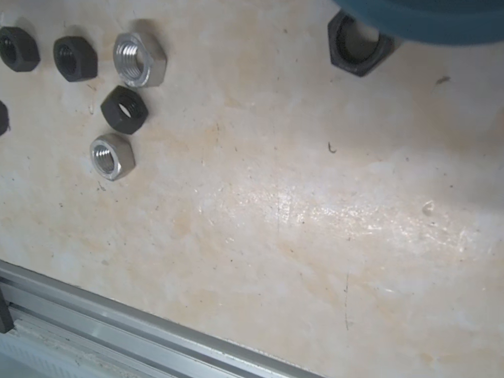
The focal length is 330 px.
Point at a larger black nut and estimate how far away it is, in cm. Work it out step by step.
Position in the image: (341, 62)
Opposite edges: (327, 32), (382, 61)
Size in pixels = √((382 − 327)² + (61 − 32)²) = 62 px
Actual size ≈ 2.4 cm
Distance = focal length × actual size / size in pixels = 330 × 2.4 / 62 = 12.8 cm
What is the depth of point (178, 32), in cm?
16.8
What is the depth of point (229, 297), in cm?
22.8
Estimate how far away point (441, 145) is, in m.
0.140
